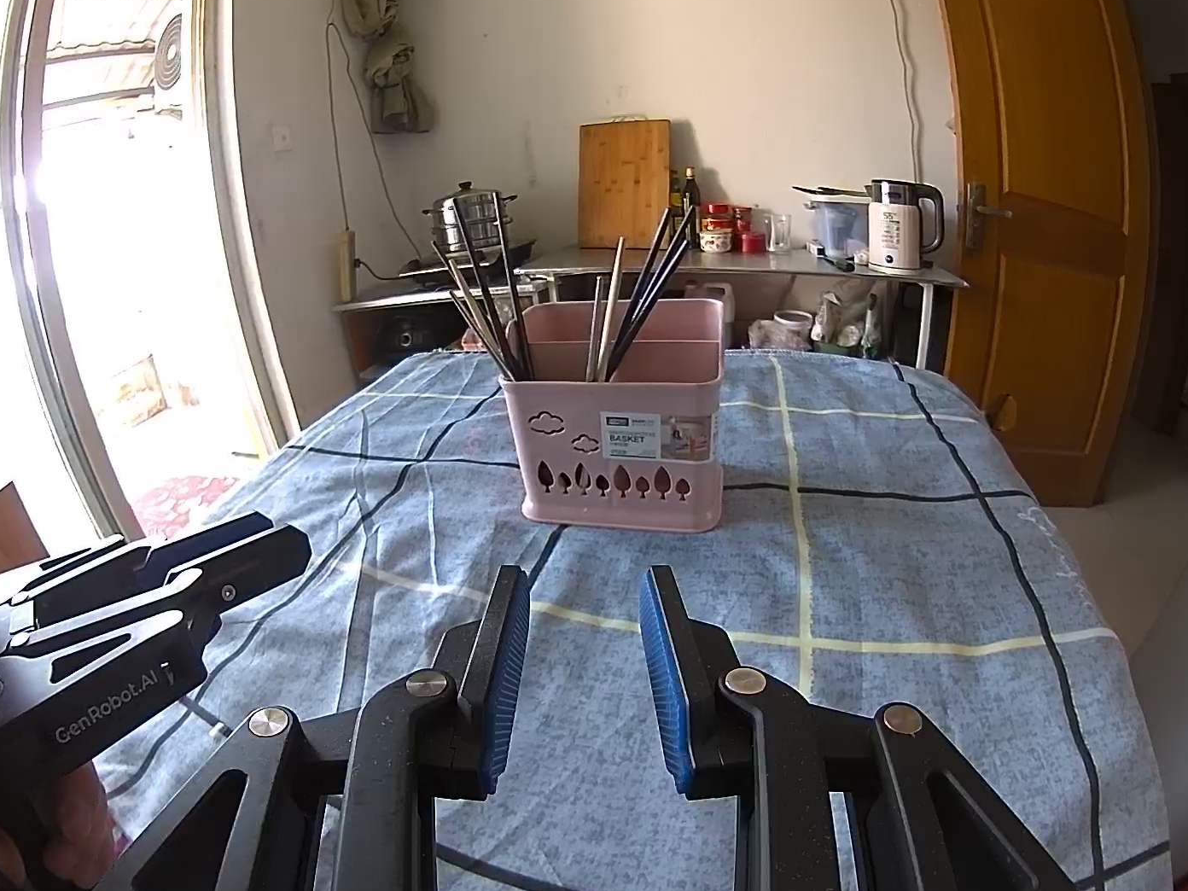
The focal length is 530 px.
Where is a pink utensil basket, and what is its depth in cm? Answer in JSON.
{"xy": [624, 453], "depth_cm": 35.1}
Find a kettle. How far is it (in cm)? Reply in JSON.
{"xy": [893, 211], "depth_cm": 101.7}
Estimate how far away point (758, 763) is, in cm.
6.0
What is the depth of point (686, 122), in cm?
145.1
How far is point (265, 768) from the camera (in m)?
0.055
